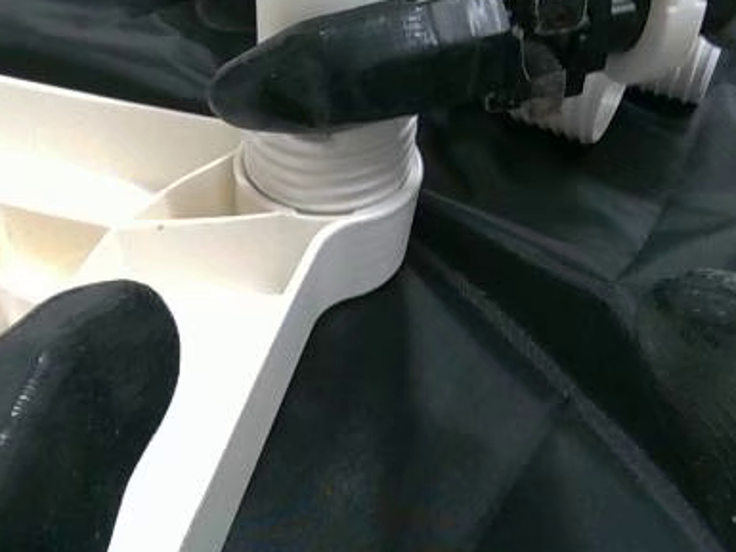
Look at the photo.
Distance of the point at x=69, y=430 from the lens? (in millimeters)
69 millimeters
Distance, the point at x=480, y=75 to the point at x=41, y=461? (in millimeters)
185 millimeters
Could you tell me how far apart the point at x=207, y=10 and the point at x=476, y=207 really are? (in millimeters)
102 millimeters
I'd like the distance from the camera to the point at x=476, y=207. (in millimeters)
242 millimeters
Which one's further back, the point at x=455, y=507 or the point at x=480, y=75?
The point at x=480, y=75
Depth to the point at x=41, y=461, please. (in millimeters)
63 millimeters
